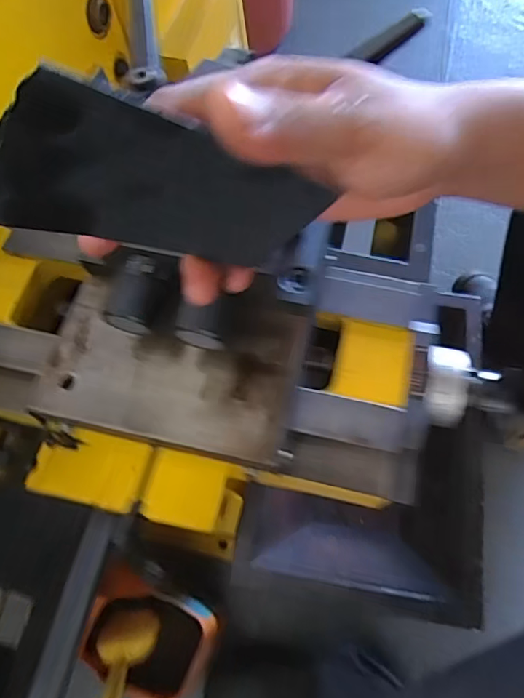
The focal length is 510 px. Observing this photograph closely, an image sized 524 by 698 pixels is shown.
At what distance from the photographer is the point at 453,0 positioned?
1312mm

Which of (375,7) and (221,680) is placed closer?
(221,680)

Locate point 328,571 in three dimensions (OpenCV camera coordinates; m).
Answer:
(0.099, 0.308, 0.781)

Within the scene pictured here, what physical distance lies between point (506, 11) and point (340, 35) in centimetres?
47.7

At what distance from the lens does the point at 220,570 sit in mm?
858

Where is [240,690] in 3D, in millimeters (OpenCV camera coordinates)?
(-25, 473, 817)

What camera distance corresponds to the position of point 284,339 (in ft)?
1.06

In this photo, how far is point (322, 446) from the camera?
335 mm

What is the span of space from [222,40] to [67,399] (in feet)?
1.78

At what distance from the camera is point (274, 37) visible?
1.36m

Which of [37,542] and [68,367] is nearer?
[68,367]

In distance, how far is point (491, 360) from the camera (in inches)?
32.88

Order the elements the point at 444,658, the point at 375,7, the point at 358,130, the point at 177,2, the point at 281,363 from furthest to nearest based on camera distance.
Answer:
the point at 375,7 → the point at 444,658 → the point at 177,2 → the point at 281,363 → the point at 358,130

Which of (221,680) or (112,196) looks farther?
(221,680)

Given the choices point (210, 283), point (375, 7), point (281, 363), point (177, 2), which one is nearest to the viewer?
point (210, 283)

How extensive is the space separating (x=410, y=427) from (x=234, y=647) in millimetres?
665

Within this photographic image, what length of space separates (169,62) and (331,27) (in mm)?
1128

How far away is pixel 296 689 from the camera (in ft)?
2.68

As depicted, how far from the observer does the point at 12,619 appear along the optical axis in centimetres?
66.5

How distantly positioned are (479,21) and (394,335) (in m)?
1.41

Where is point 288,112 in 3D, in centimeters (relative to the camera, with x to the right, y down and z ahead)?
(0.8, -7.6, 15.3)

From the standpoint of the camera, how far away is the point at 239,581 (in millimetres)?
773

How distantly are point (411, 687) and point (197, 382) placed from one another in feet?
0.88
